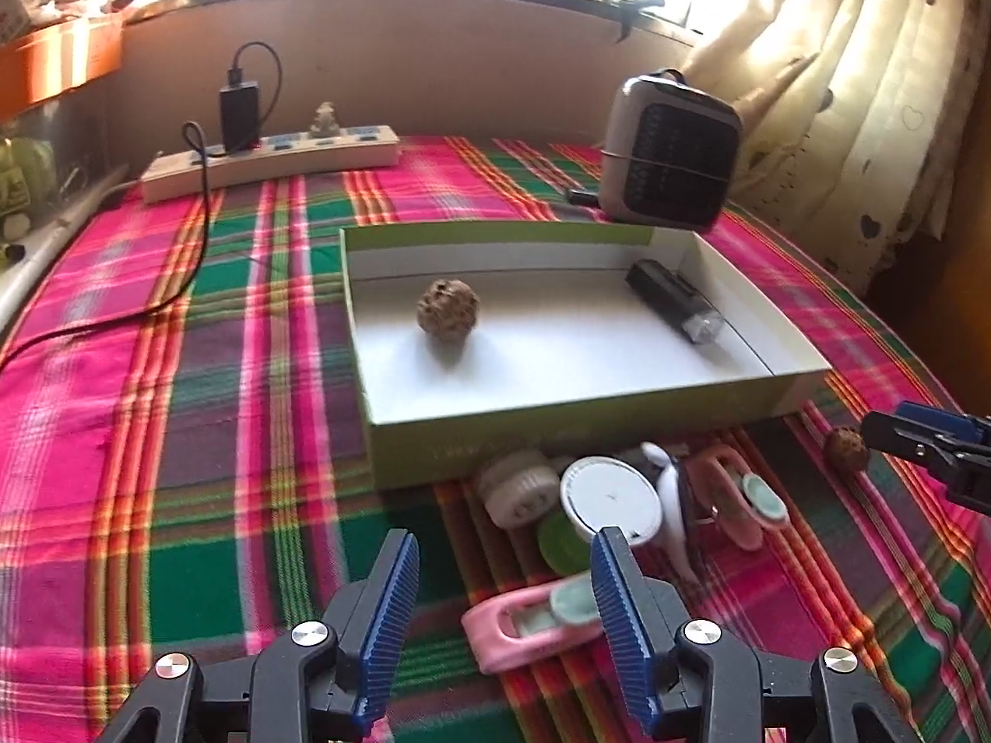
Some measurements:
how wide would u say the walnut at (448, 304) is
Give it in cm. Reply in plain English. From the image, the width of the walnut at (448, 304) is estimated at 2.9 centimeters.
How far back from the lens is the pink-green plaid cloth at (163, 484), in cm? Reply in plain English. The distance from the camera to the pink-green plaid cloth at (163, 484) is 15.3 centimeters.
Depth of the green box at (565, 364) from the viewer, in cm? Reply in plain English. Looking through the camera, the green box at (565, 364) is about 23.3 centimeters away.
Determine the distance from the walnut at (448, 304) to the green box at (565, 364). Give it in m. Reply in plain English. Measured in 3D, the distance from the walnut at (448, 304) to the green box at (565, 364) is 0.064 meters.
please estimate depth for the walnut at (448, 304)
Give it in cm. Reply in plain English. The range from the camera to the walnut at (448, 304) is 21.4 centimeters.
